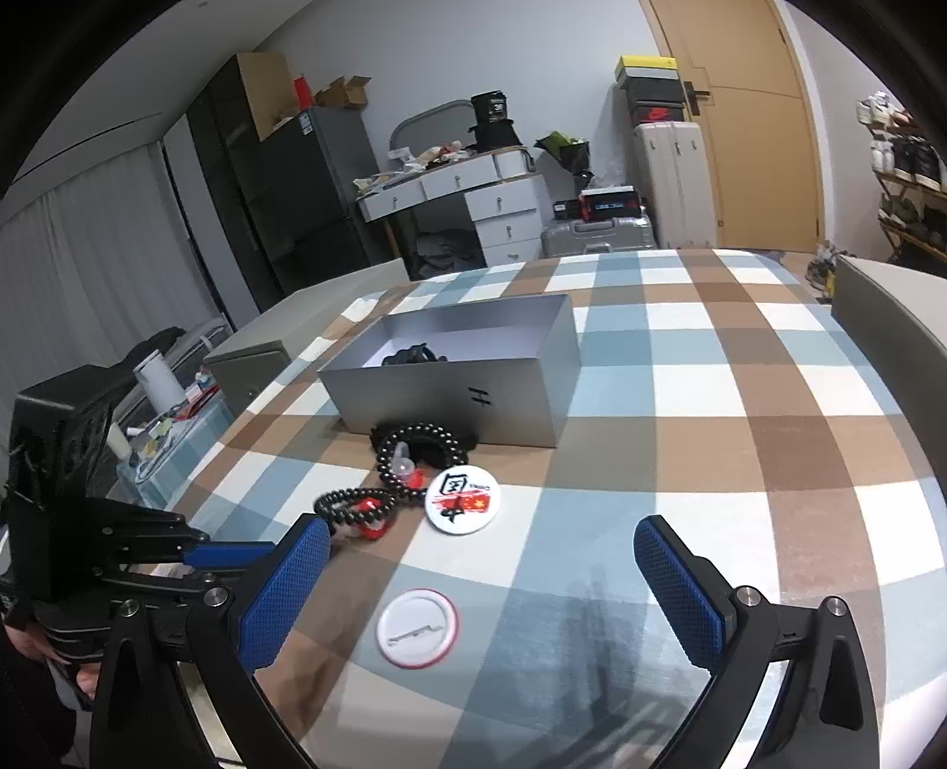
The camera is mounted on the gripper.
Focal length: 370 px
Is the round white badge near 461,500 narrow enough for a parallel gripper with a 8 centimeters stroke? Write 1 for yes and 0 for no. Answer: 1
Please state how far the grey box near 504,385 has to travel left/right, up/down and forward/back, in directions relative to the camera, to get to the round white badge near 461,500. Use centimeters. Answer: left: 2.4 centimeters; down: 6.3 centimeters; back: 0.9 centimeters
